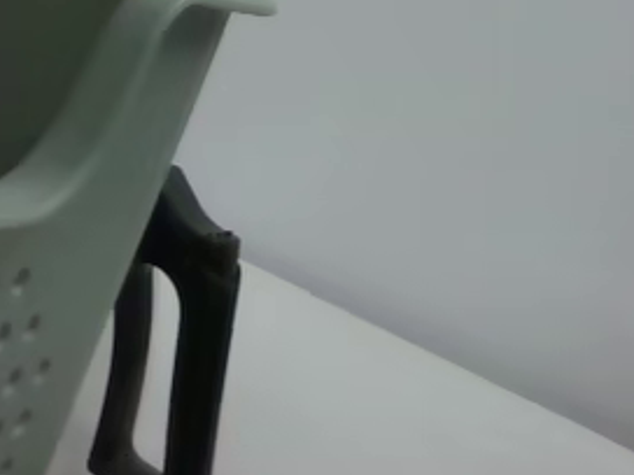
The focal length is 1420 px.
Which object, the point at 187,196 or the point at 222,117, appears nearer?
the point at 187,196

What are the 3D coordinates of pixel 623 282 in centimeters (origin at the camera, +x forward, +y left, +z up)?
(82.5, -17.6, -2.6)

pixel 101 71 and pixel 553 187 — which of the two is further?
pixel 553 187

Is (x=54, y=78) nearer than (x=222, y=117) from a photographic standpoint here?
Yes

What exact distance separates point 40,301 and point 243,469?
0.343 m

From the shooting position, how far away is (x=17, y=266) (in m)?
0.227

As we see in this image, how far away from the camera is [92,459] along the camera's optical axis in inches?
18.33

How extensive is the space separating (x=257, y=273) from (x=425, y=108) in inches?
5.67

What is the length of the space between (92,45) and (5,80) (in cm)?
2.4

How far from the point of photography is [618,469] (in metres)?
0.763

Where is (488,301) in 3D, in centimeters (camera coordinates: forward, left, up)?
(85.0, -10.2, -3.8)

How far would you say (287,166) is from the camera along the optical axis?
34.59 inches

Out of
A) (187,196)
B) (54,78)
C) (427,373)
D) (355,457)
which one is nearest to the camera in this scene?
(54,78)

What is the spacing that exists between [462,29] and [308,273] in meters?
0.179

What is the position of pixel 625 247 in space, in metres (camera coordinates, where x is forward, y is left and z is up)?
(0.822, -0.177, -0.006)

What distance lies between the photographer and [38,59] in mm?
311

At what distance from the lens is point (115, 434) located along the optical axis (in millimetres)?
464

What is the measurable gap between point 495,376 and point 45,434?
1.983 feet

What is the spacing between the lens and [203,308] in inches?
17.30

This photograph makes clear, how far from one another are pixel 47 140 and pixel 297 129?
2.167ft

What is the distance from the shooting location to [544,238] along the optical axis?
2.742 feet

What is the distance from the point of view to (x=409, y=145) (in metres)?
0.854

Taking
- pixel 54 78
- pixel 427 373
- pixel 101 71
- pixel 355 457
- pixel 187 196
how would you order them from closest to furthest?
pixel 101 71, pixel 54 78, pixel 187 196, pixel 355 457, pixel 427 373
